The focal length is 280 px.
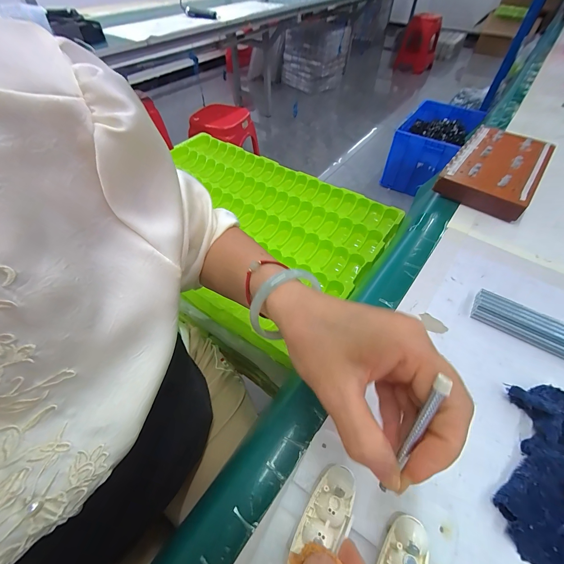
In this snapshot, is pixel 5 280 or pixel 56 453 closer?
pixel 5 280

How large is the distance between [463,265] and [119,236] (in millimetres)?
360

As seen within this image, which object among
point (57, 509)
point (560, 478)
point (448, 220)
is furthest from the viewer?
point (448, 220)

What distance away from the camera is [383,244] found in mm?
523

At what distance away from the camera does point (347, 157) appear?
2.321 meters

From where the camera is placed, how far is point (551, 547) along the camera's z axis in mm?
177

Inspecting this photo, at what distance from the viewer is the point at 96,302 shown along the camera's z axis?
0.199m

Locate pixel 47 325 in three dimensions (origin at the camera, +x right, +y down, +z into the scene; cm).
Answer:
(-14.7, 2.7, 17.5)

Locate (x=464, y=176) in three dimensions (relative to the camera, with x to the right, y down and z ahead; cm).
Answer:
(26.6, -15.4, 40.8)

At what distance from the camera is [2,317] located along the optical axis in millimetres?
158

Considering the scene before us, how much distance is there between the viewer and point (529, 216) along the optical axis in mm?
388

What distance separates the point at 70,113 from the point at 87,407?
0.629 feet

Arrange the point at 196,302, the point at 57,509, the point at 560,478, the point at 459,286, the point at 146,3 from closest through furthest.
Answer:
the point at 57,509
the point at 560,478
the point at 459,286
the point at 196,302
the point at 146,3

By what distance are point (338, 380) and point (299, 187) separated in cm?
60.1

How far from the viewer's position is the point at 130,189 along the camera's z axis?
0.199 m

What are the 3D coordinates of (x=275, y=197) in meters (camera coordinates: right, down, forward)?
(-0.014, -0.192, 0.637)

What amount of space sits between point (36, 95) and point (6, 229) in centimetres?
7.2

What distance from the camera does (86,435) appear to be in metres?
0.194

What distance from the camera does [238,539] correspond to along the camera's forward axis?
0.181 meters

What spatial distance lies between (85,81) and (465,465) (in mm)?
362

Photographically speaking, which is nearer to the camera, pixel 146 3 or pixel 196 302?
pixel 196 302

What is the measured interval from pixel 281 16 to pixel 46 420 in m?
2.750

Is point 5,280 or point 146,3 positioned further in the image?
point 146,3
